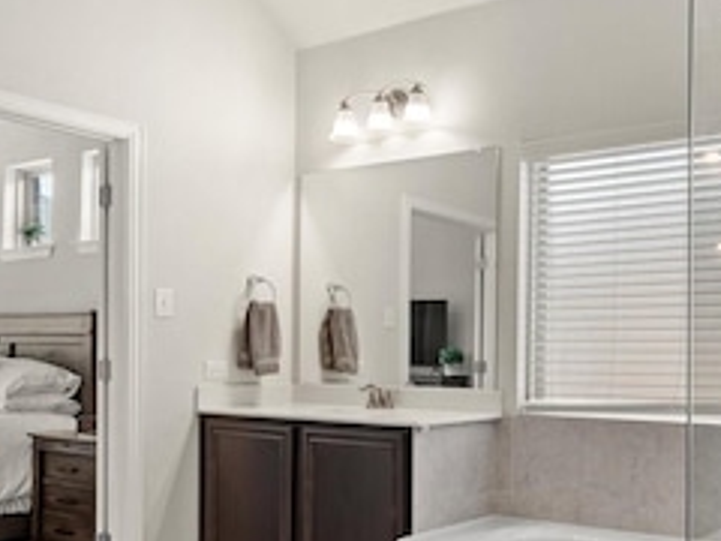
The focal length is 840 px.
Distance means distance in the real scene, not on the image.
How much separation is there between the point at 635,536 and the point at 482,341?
1012 millimetres

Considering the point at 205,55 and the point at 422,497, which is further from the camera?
the point at 205,55

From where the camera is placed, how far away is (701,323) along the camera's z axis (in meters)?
1.68

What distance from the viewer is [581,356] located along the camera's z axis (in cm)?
311

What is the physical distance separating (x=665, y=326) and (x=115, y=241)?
224cm

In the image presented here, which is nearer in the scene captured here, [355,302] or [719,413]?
[719,413]

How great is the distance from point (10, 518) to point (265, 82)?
268 cm

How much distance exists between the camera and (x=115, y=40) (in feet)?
12.3

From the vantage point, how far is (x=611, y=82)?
10.2ft

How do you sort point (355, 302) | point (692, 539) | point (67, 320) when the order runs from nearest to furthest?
point (692, 539), point (355, 302), point (67, 320)

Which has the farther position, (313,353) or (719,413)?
(313,353)

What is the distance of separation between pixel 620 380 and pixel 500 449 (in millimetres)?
612

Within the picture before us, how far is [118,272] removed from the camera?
3759mm

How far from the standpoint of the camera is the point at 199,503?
388 cm

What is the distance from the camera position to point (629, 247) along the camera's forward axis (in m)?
3.01

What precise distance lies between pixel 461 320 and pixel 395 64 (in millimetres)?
1220

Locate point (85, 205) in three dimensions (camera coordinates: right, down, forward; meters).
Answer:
(-1.53, -0.35, 5.61)

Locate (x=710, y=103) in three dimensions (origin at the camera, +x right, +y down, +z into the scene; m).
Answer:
(0.76, -0.37, 1.74)

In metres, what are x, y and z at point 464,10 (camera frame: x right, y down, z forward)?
(0.47, -1.09, 3.65)

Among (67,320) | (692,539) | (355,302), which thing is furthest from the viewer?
(67,320)

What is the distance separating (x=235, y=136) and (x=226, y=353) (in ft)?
3.21

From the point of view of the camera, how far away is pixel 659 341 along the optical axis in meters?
2.86

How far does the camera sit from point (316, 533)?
11.0ft
